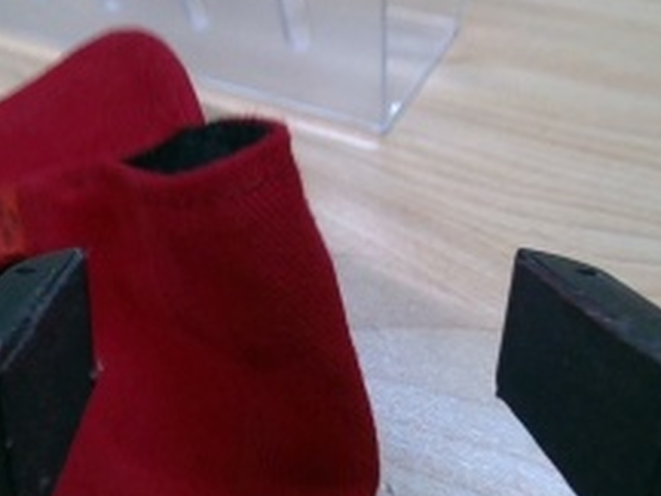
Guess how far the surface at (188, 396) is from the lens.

5.5 in

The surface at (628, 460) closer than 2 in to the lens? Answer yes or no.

no

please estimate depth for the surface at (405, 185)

8.2 in

